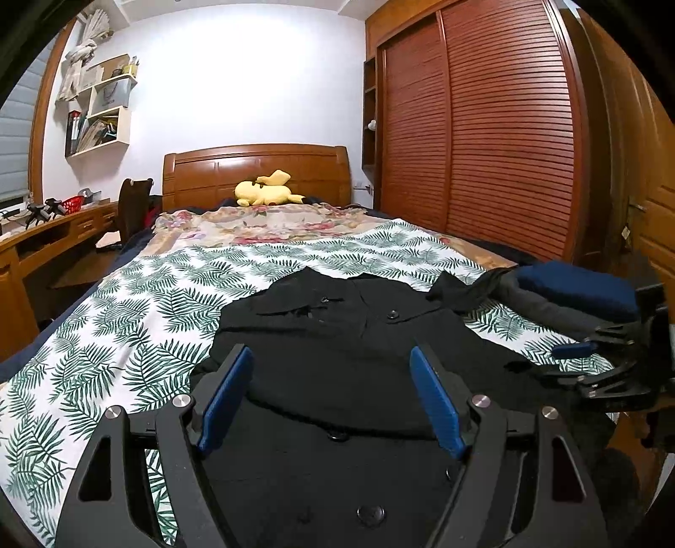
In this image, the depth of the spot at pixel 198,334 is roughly 391 millimetres.
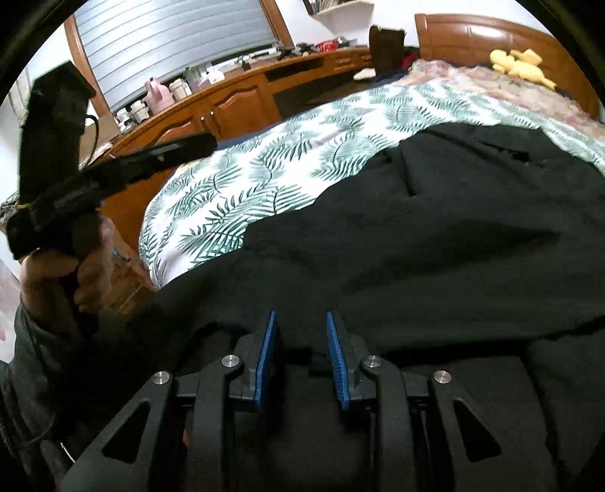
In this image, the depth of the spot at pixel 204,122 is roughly 917 millimetres.
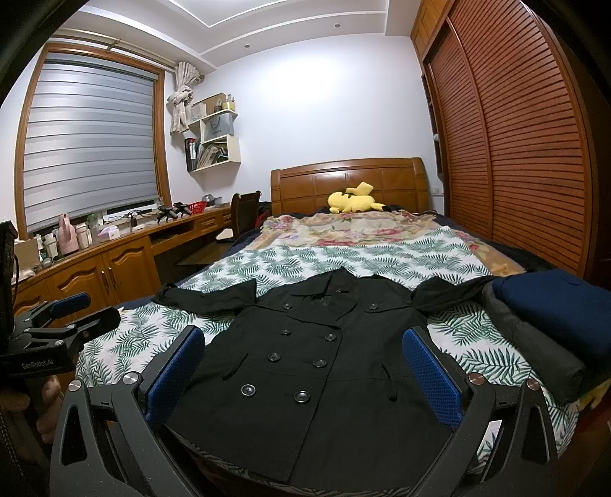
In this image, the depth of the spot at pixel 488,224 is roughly 894 millimetres.
